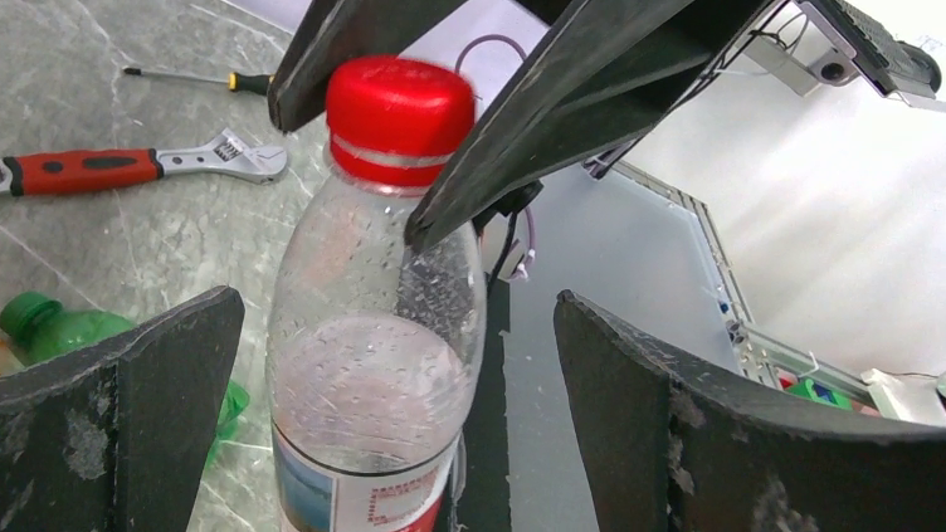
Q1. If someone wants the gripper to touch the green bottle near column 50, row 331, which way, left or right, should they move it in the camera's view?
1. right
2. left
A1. 2.

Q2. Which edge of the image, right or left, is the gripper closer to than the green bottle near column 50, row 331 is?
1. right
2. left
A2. 1.

